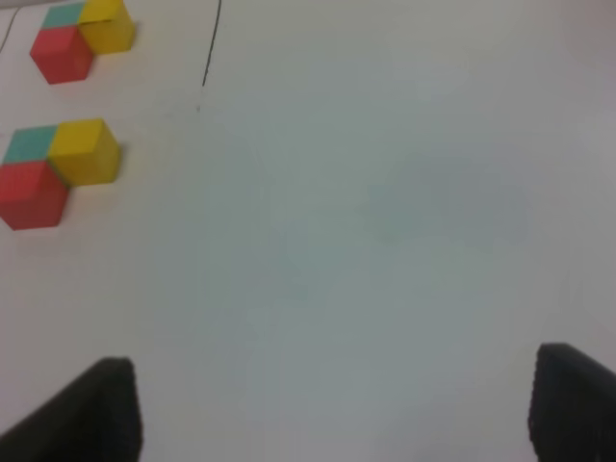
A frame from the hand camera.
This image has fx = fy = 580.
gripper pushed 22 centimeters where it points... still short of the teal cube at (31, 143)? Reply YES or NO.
YES

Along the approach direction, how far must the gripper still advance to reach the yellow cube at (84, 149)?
About 33.2 centimeters, forward only.

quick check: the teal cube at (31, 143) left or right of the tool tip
My answer: left.

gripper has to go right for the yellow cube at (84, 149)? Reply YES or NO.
NO

